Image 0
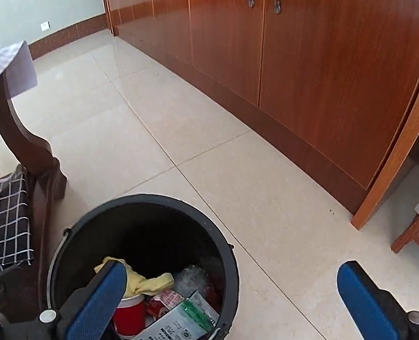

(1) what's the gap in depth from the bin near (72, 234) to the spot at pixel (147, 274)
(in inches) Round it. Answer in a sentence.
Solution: The spot at pixel (147, 274) sits 5 in further back.
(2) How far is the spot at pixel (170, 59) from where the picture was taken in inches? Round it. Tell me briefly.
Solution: 44 in from the camera.
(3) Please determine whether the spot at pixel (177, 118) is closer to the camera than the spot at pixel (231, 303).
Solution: no
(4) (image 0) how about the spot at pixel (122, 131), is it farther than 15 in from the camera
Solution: yes
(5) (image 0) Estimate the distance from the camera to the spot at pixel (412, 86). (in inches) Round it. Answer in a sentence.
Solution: It's about 12 in away.
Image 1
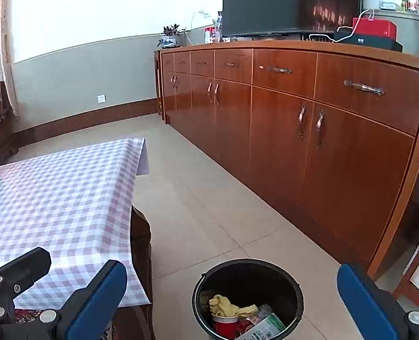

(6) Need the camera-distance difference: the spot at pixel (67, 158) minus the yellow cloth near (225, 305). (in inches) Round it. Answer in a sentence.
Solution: The spot at pixel (67, 158) is 6 in farther back.
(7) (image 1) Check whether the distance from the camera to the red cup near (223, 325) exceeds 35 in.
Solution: no
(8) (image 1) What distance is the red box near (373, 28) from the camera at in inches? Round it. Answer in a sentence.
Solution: The camera is 23 in from the red box near (373, 28).
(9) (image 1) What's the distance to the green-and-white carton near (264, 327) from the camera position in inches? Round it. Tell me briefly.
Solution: Approximately 19 in.
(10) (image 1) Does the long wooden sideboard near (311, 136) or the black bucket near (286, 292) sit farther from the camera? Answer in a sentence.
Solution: That's the long wooden sideboard.
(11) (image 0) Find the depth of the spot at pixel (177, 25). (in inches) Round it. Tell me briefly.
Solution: 35 in from the camera.
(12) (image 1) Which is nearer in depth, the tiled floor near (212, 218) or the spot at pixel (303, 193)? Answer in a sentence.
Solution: The spot at pixel (303, 193) is nearer.
